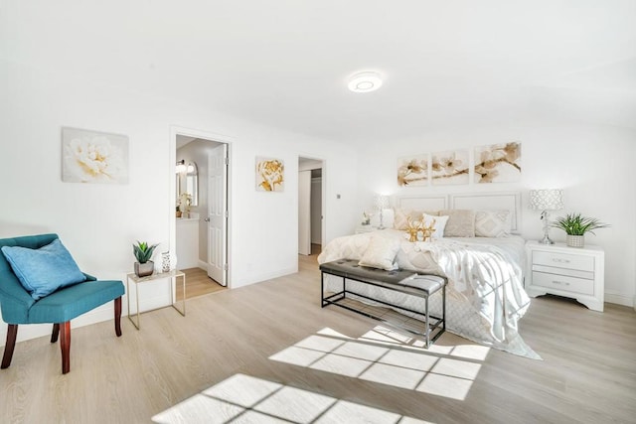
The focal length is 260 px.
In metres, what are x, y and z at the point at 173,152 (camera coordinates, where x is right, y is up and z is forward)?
(-1.79, 0.74, 3.21)

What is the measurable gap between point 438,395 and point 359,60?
261 centimetres

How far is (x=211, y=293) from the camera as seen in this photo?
3598 millimetres

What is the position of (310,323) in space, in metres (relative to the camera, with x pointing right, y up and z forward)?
(-0.08, -1.17, 2.71)

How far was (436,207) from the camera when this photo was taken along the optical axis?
4664mm

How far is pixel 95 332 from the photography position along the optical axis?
8.28 feet

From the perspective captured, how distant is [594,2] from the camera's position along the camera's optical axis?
1.55 metres

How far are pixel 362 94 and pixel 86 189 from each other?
3.10 meters

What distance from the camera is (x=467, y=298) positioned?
7.64 ft

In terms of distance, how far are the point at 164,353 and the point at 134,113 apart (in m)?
2.54

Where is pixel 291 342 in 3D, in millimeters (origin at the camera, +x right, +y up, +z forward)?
(-238, -1178, 2342)

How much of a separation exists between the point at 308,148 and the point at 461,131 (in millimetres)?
2654

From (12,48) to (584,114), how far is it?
18.9 ft

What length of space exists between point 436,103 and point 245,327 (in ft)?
11.2

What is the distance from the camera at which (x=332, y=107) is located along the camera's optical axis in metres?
3.38

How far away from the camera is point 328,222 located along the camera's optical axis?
5391mm

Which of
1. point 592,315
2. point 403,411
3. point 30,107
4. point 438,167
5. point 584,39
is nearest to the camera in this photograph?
point 403,411

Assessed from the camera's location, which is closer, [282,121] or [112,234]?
[112,234]

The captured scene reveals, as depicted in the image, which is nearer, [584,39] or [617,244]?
[584,39]

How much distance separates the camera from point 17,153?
7.59 ft

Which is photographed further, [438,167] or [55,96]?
[438,167]

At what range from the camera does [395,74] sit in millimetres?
2498

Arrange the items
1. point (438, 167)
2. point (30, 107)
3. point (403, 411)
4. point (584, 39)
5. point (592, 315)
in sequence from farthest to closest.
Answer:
point (438, 167), point (592, 315), point (30, 107), point (584, 39), point (403, 411)
